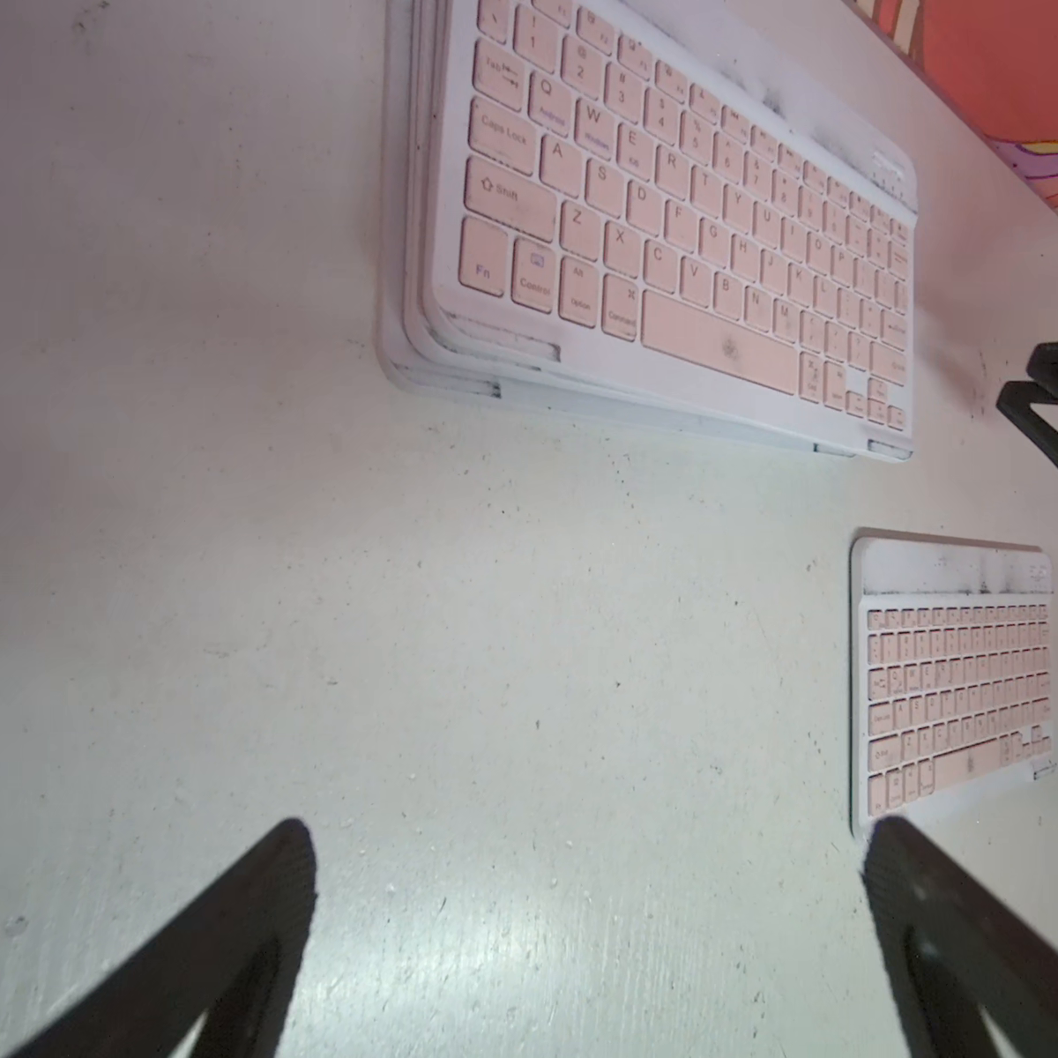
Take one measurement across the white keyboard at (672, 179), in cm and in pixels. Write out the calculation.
Actual span ~ 12.6 cm
Opposite edges: (628, 401), (697, 60)
Span in pixels = sqrt((697 - 628)**2 + (401 - 60)**2) = 348 px
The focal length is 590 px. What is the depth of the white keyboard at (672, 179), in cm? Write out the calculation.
Distance from the camera = focal length * actual span / span in pixels = 590 * 12.6 / 348 = 21.4 cm
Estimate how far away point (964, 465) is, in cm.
38.8
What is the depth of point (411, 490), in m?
0.187
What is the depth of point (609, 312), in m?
0.195
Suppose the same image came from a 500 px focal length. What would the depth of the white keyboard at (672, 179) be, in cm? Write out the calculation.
Distance from the camera = focal length * actual span / span in pixels = 500 * 12.6 / 348 = 18.1 cm
